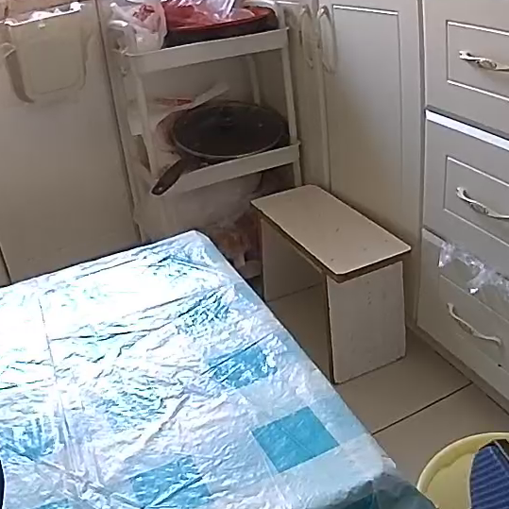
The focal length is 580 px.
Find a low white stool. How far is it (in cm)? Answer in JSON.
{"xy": [313, 233], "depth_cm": 113.7}
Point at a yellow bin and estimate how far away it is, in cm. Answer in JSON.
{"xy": [444, 480], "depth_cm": 65.4}
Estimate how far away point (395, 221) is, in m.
1.103
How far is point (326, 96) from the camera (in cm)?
118.4
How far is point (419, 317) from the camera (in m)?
1.107
